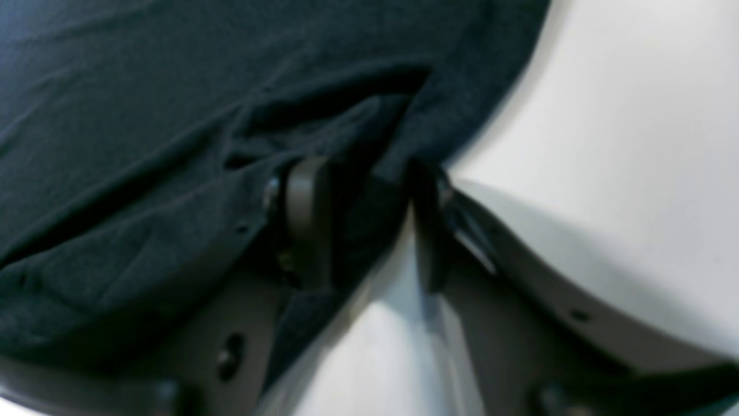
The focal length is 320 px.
In this image, the depth of the spot at pixel (x=476, y=204) is roughly 8.8 centimetres.
The spot at pixel (x=113, y=171) is at a depth of 14.8 centimetres.
The distance between the lens and the spot at pixel (x=34, y=118) is 17.3 centimetres.
Of the spot at pixel (x=241, y=369) and the spot at pixel (x=333, y=309), the more distant from the viewpoint is the spot at pixel (x=333, y=309).
